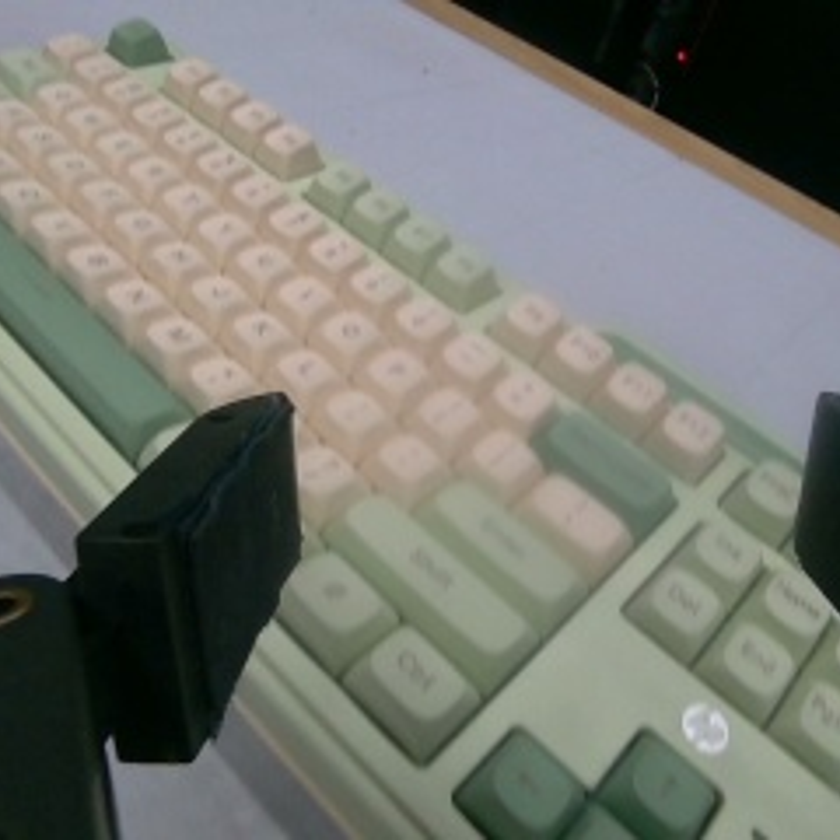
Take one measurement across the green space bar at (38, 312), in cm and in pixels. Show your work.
Actual size ≈ 1.6 cm
Opposite edges: (16, 335), (63, 288)
Size in the image = √((63 - 16)² + (335 - 288)²) = 66 px
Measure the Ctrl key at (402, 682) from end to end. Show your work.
Actual size ≈ 2.1 cm
Opposite edges: (371, 651), (450, 730)
Size in the image = √((450 - 371)² + (730 - 651)²) = 112 px
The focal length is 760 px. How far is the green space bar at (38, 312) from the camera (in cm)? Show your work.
Depth = focal length · actual size / size in the image = 760 · 1.6 / 66 = 18.4 cm
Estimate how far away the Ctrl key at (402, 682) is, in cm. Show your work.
Depth = focal length · actual size / size in the image = 760 · 2.1 / 112 = 14.2 cm
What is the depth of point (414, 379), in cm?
20.2
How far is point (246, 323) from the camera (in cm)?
20.4
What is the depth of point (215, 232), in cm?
22.9
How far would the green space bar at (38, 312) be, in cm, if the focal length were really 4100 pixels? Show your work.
Depth = focal length · actual size / size in the image = 4100 · 1.6 / 66 = 99.4 cm
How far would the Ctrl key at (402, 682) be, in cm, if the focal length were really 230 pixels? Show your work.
Depth = focal length · actual size / size in the image = 230 · 2.1 / 112 = 4.3 cm
